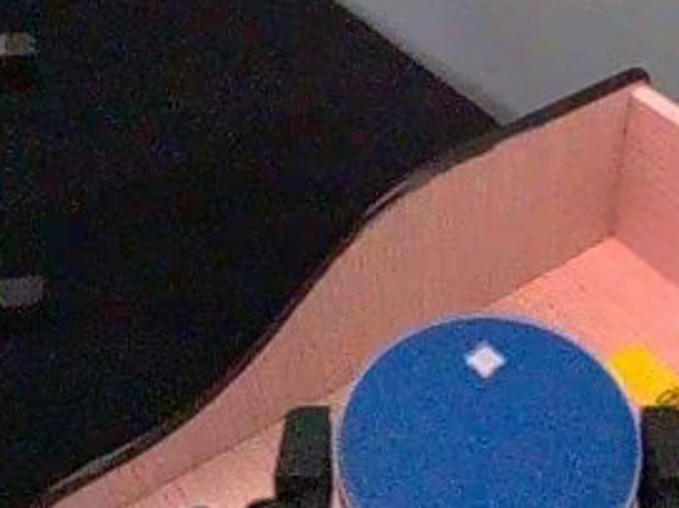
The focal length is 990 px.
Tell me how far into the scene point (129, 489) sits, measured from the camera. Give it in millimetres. I'd say 237 mm.
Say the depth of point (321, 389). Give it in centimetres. Estimated at 25.5 cm.
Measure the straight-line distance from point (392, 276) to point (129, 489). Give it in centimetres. I'd say 7.7 cm.
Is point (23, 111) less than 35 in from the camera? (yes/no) Yes
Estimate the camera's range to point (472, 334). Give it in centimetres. Its depth is about 16.3 cm.
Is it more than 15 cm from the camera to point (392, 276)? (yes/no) Yes
